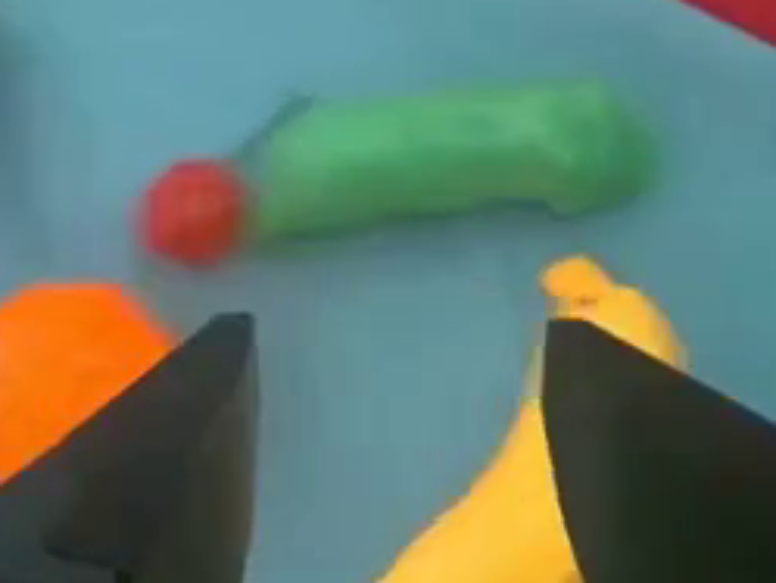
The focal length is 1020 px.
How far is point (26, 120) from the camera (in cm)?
25.8
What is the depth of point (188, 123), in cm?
25.3
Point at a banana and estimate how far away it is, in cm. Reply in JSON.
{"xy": [493, 522], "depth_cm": 19.9}
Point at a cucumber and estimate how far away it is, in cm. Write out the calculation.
Location: (437, 157)
Endpoints: (245, 178), (651, 137)
Span in pixels = √((651 - 245)² + (178 - 137)²) = 408 px
Physical span ≈ 9.3 cm
Distance from the camera = focal length × physical span / span in pixels = 1020 × 9.3 / 408 = 23.2 cm
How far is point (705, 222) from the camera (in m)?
0.232
